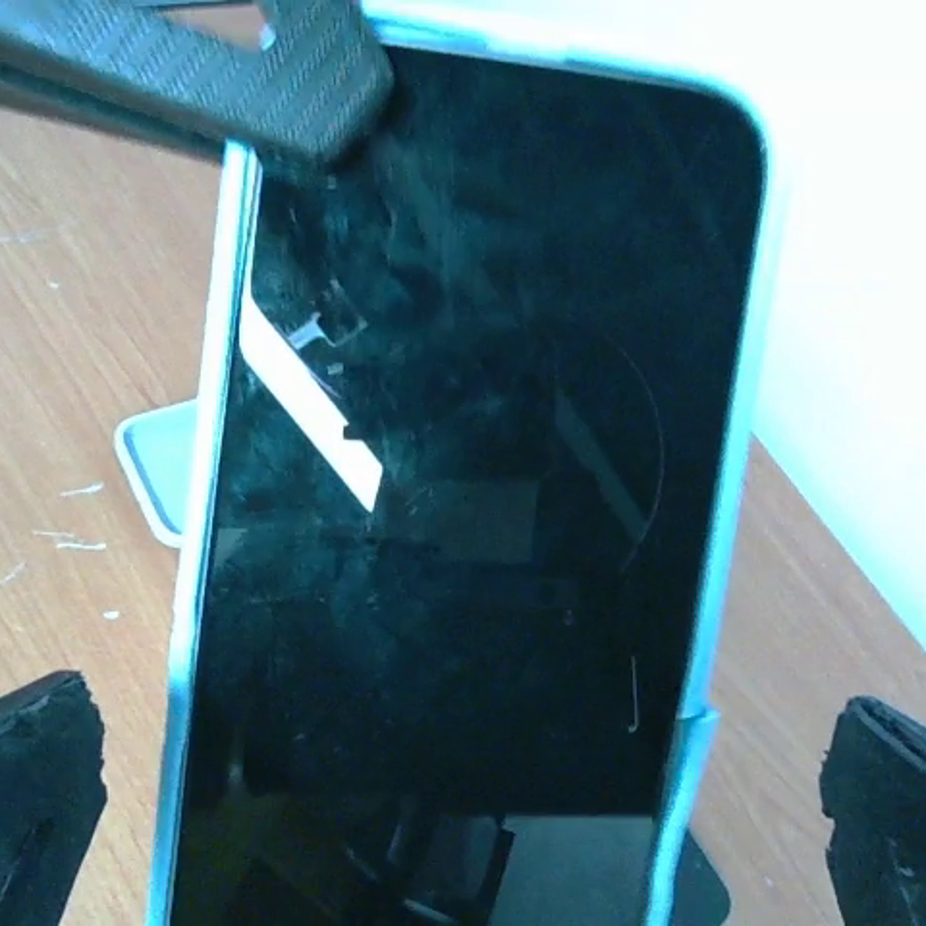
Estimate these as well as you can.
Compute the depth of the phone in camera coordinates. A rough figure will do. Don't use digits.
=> eleven centimetres
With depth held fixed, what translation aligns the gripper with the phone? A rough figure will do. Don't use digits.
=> zero centimetres right / three centimetres up
